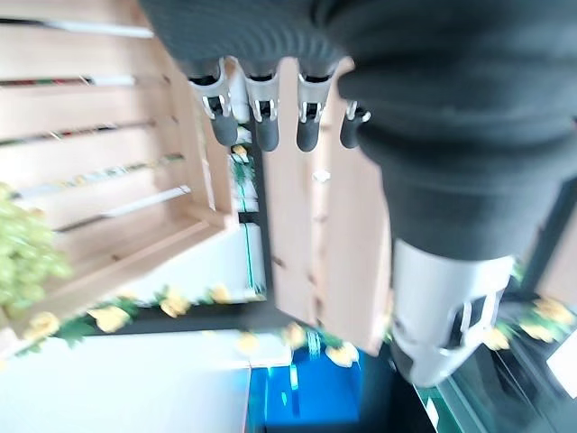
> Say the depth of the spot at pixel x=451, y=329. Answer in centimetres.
8.0 cm
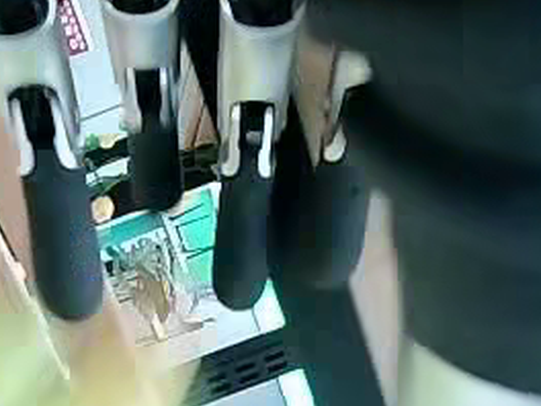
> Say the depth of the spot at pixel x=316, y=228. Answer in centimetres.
15.0 cm
